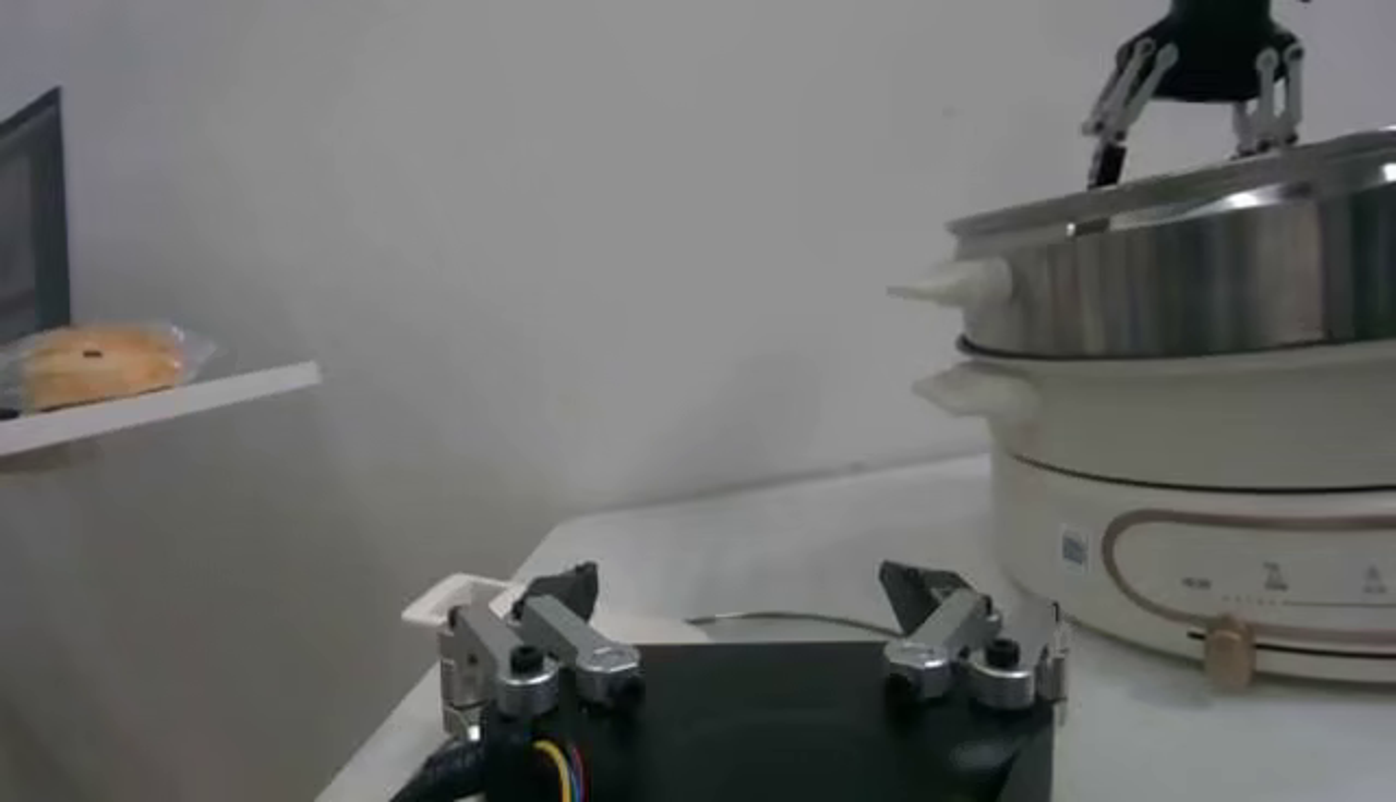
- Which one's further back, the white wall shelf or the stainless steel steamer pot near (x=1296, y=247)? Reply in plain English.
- The white wall shelf sits farther back.
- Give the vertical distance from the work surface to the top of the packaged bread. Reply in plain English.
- Its top is 0.257 m up.
